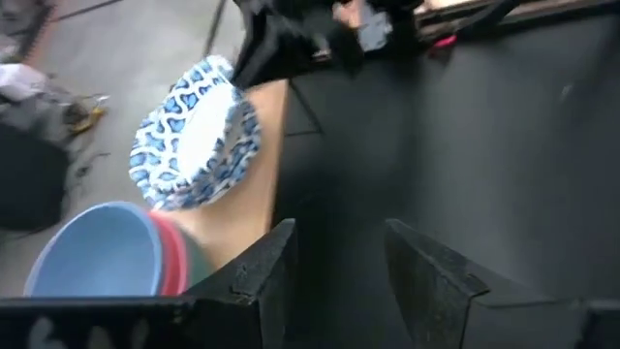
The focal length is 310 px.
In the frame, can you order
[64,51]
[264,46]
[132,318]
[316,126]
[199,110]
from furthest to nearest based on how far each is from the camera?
[64,51], [316,126], [199,110], [264,46], [132,318]

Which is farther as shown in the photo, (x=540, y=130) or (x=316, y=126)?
(x=316, y=126)

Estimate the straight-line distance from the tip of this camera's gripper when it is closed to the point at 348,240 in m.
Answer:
0.405

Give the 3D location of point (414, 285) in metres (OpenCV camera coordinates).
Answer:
(0.026, 0.028, 0.081)

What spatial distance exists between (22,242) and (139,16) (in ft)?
7.045

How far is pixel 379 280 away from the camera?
48.0 cm

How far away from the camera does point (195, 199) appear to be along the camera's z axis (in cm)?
36.4

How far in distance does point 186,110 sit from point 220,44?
2.120 m

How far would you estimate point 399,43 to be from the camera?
1.957 feet

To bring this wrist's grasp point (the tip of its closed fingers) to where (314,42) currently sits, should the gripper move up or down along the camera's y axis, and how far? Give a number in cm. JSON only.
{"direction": "up", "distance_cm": 15.0}

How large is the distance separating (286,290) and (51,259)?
34.0cm

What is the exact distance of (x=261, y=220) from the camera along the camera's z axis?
0.391m

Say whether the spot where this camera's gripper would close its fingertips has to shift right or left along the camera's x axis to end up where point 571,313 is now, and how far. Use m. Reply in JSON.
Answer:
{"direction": "right", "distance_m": 0.022}

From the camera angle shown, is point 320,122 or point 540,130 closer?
point 540,130

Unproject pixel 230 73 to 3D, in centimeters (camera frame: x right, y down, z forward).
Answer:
(-10.3, -13.0, 38.9)

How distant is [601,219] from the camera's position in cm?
40.3

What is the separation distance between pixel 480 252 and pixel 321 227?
0.239m

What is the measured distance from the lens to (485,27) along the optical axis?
553mm

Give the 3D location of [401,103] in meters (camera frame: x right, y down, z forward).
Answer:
(0.160, -0.134, 0.566)

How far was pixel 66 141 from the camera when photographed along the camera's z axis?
2458mm

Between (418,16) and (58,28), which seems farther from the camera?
(58,28)

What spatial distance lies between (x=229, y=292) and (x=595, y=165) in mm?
545

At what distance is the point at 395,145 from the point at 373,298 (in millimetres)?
250

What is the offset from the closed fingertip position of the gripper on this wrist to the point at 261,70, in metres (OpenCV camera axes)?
(-0.066, -0.135, 0.229)

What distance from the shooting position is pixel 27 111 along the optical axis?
104.68 inches

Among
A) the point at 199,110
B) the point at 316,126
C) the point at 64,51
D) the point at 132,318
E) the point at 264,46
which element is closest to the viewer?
the point at 132,318

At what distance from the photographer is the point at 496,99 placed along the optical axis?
1.663ft
